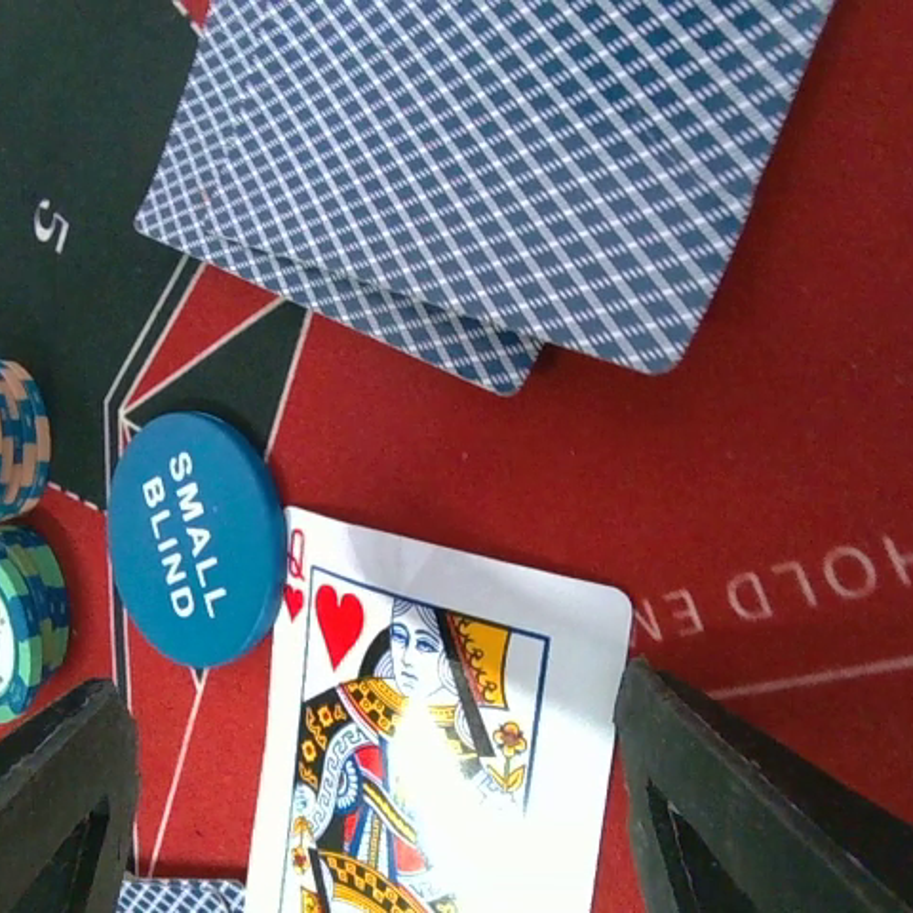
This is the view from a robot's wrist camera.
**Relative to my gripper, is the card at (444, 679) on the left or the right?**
Right.

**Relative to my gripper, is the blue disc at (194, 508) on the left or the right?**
Left.

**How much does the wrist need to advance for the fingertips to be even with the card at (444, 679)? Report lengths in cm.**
About 1.4 cm.

